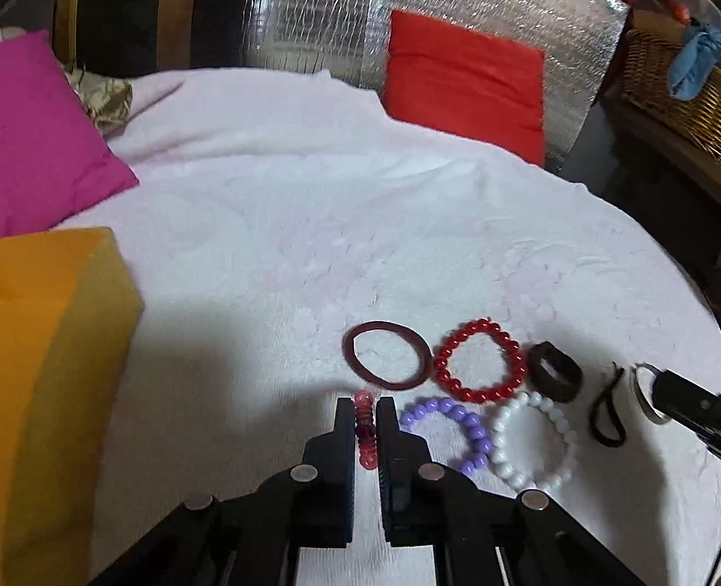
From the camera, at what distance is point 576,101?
0.717 metres

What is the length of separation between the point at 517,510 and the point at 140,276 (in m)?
0.255

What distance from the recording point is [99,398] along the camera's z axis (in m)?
0.127

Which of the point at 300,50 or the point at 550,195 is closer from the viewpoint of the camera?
the point at 550,195

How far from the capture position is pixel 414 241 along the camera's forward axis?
11.27 inches

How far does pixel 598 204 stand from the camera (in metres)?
0.537

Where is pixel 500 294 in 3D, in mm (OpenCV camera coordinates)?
(113, 0, 256)

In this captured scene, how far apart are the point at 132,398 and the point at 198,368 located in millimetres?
44

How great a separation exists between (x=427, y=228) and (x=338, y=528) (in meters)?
0.275

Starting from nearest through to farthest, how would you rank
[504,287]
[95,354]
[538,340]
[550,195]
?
[95,354] → [538,340] → [504,287] → [550,195]

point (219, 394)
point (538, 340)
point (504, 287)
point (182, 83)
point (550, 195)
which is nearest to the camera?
point (219, 394)

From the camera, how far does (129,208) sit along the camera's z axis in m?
0.279

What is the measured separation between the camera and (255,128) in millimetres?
403

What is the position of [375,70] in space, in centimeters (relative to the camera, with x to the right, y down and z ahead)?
(4.0, -59.3, 75.6)

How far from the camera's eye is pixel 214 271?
0.735 feet

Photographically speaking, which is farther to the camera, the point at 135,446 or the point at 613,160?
the point at 613,160

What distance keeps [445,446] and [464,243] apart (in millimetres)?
189

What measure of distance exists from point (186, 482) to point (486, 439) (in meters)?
0.160

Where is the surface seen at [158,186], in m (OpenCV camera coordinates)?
(-0.227, -0.125, 0.320)

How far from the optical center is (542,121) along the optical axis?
26.50 inches

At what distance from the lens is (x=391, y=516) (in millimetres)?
66

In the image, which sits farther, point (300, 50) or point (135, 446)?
point (300, 50)

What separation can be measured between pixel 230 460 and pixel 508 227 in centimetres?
33.8
